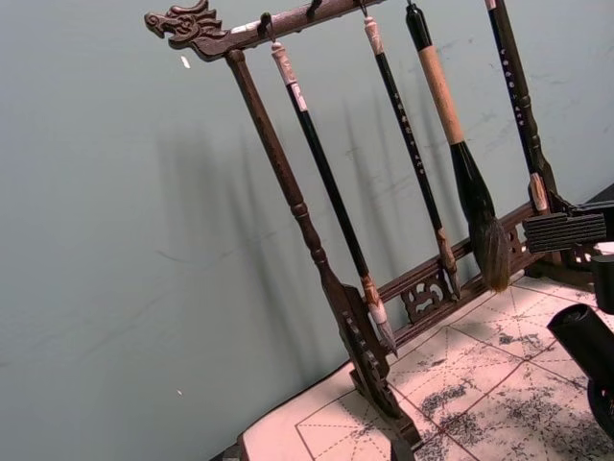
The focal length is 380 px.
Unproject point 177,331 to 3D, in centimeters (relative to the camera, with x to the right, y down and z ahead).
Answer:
(-12.3, 10.0, 35.3)

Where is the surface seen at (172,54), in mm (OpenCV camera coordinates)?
(-120, -150, 330)

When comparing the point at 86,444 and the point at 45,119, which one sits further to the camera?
the point at 86,444

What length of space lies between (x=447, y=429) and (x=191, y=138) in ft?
1.013

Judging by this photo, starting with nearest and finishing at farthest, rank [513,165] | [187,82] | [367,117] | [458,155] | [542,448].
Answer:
[542,448]
[458,155]
[187,82]
[367,117]
[513,165]

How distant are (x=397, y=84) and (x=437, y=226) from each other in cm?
17.7

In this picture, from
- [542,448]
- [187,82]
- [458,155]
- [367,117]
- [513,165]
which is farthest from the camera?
[513,165]

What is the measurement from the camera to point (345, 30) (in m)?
0.375

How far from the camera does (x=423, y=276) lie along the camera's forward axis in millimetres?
302

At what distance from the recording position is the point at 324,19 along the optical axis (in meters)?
0.269

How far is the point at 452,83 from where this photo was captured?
0.419m

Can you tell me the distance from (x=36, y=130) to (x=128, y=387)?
0.236 m

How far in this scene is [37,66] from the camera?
30.0 centimetres

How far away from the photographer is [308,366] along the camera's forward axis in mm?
392

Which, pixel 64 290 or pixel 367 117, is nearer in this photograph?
pixel 64 290

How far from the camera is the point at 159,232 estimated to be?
34.0 cm

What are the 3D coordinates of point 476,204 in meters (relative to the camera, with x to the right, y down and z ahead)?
(0.135, -0.017, 0.304)

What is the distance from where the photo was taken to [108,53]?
31.5 cm

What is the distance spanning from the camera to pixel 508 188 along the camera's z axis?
45.2cm

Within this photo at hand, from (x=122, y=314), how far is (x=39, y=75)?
0.686 feet

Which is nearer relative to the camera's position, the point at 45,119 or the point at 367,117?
the point at 45,119

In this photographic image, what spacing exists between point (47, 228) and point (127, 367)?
0.461ft

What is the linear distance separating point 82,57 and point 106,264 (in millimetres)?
174
